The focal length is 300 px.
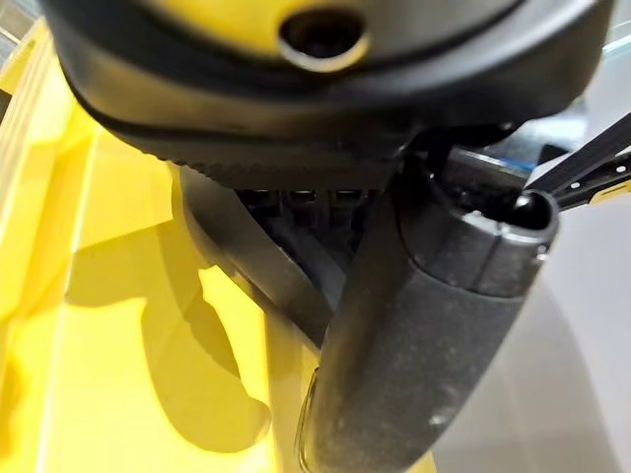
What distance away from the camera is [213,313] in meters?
0.126

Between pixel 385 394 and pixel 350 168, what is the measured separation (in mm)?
52

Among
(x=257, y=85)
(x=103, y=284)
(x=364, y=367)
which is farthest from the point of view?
(x=103, y=284)

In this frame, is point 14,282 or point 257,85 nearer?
point 257,85

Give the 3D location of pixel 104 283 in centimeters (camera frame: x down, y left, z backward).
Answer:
(1.1, 7.2, -9.4)

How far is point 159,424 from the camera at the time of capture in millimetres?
97

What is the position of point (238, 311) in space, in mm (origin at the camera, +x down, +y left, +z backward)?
(28, 42, -135)

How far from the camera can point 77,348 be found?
0.083m

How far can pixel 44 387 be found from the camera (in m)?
0.074

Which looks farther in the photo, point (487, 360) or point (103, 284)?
point (103, 284)

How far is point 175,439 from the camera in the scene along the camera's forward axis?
100mm

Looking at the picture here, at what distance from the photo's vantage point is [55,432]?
73 millimetres

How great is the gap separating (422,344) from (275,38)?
0.060 meters

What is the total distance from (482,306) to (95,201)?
117mm

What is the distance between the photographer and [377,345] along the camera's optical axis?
6.5cm

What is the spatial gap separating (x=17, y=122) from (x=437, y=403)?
0.518ft

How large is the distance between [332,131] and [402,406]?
0.204ft

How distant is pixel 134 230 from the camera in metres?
0.108

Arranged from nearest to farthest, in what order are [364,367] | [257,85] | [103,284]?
[257,85] → [364,367] → [103,284]

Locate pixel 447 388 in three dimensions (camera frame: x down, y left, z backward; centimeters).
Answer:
(3.1, -2.6, -6.5)

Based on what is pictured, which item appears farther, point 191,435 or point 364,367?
point 191,435

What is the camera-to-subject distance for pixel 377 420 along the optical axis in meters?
0.074
